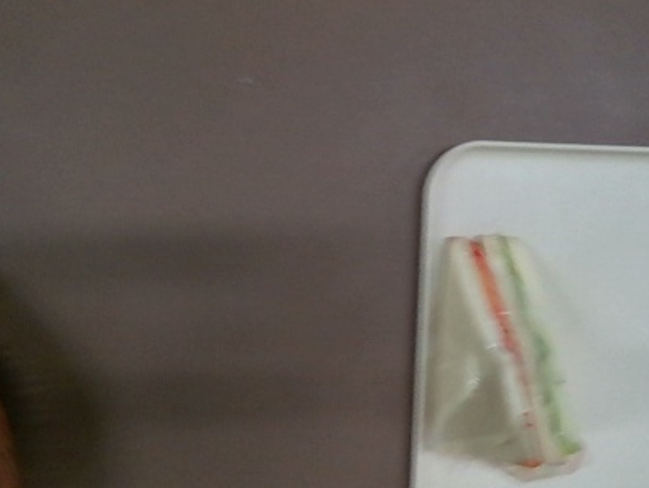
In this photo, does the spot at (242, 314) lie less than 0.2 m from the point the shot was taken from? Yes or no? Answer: No.
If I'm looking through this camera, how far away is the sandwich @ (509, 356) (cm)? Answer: ~39.1 cm.
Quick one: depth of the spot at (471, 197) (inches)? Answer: ~15.3 in.
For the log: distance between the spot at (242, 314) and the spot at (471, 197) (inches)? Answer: ~6.4 in.
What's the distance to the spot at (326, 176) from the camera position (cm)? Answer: ~39.4 cm.
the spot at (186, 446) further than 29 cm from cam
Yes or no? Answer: Yes.
